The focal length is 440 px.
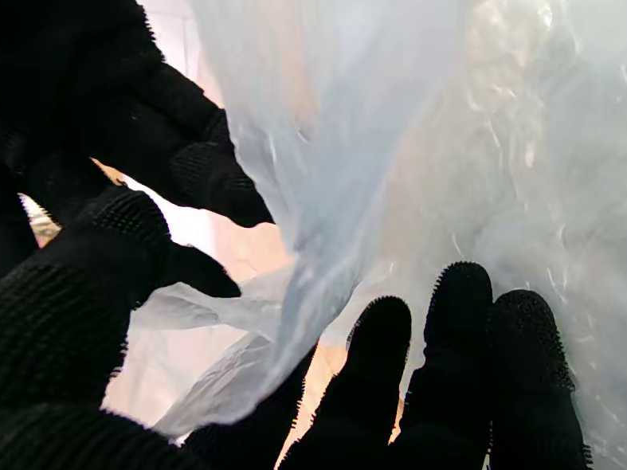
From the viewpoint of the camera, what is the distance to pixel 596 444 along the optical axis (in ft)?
0.365

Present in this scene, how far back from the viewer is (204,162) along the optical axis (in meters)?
0.139

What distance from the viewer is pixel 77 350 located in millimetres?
60

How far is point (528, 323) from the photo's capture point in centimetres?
10.3

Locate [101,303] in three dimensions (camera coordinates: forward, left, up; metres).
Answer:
(0.066, 0.032, -0.011)

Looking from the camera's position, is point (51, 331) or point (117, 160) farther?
point (117, 160)

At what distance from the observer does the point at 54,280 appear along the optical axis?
64 mm

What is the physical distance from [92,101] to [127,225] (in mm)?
80

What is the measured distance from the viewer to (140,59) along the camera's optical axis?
14.5 cm

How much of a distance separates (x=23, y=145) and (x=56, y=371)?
0.106m

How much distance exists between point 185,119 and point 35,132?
1.78 inches

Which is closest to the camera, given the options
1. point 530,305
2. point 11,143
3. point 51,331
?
point 51,331

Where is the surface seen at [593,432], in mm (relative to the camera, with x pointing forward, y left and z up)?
(112, -74, -52)

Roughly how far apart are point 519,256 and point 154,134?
0.393ft

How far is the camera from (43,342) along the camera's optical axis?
0.187 ft

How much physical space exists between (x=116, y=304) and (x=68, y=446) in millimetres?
27

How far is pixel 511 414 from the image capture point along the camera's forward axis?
0.093m

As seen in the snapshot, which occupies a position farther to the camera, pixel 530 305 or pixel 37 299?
pixel 530 305

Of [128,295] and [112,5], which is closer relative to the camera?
[128,295]

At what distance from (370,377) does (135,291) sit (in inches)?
2.49

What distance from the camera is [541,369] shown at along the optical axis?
0.097 m

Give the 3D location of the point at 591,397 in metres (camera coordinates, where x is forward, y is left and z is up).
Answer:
(0.113, -0.073, -0.043)

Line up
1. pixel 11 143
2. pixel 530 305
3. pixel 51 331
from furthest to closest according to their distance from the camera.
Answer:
pixel 11 143, pixel 530 305, pixel 51 331
